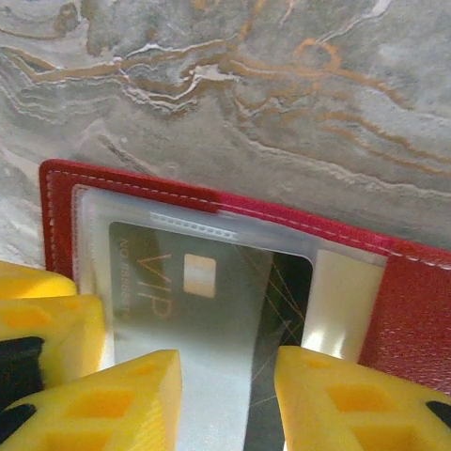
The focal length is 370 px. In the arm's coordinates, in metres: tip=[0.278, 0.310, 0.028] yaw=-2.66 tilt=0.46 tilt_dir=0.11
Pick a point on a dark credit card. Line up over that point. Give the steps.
Dark credit card: at (207, 291)
Going straight down, the gripper lands at: (241, 350)
Error right in the picture: about -0.010 m
Error up in the picture: about 0.015 m
Picture right, in the arm's axes = (cos(yaw), sin(yaw)) = (cos(-2.66), sin(-2.66)) = (-0.886, -0.463)
Picture up, in the arm's axes = (-sin(yaw), cos(yaw)) = (0.463, -0.886)
Move = error right * picture right + error up * picture up = -0.010 * (-0.886, -0.463) + 0.015 * (0.463, -0.886) = (0.016, -0.009) m
Goal = tip + move = (0.278, 0.310) + (0.016, -0.009) = (0.294, 0.301) m
Distance to move = sqrt(0.016^2 + (-0.009)^2) = 0.018 m
Lined up before moving (within 0.02 m)? 0.018 < 0.02, so yes
